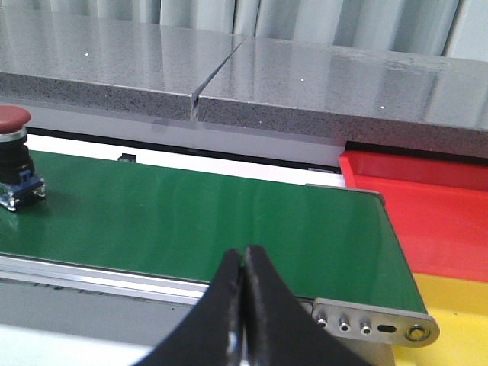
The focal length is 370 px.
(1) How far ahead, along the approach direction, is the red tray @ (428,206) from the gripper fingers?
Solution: About 342 mm, forward only.
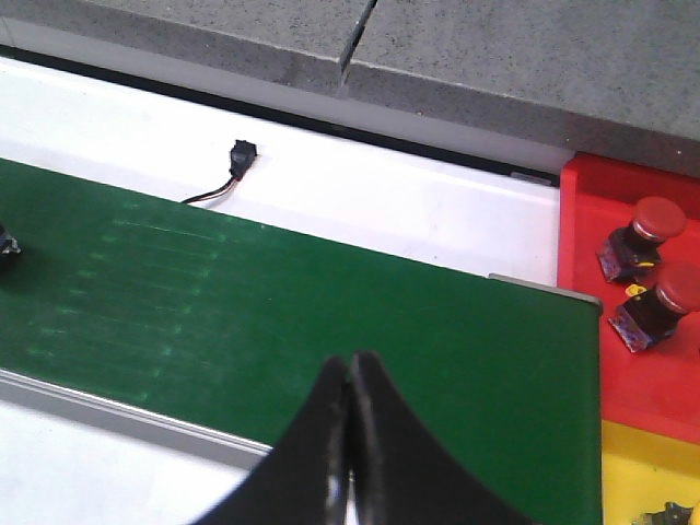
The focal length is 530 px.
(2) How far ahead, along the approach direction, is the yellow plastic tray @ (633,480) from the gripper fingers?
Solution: About 178 mm, forward only.
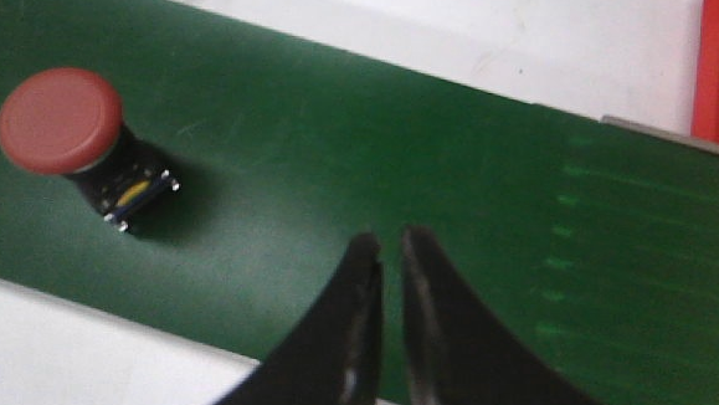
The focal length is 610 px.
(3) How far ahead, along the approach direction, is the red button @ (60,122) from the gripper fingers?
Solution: About 96 mm, forward only.
